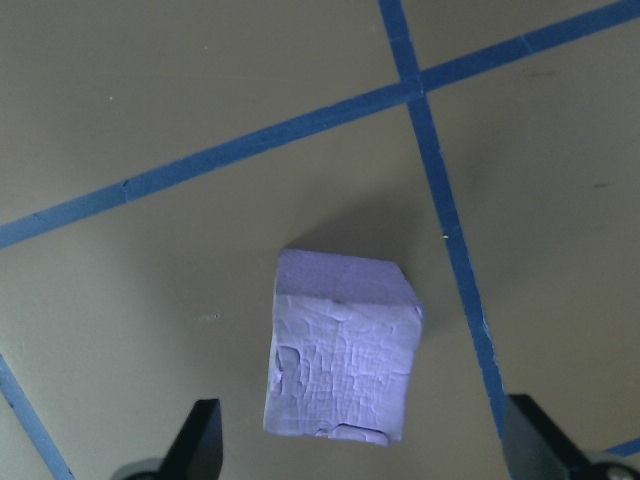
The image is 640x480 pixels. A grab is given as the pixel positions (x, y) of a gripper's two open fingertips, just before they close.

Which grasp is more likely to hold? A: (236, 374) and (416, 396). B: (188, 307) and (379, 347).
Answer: A

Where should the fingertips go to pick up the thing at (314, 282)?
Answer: [[246, 328], [420, 347]]

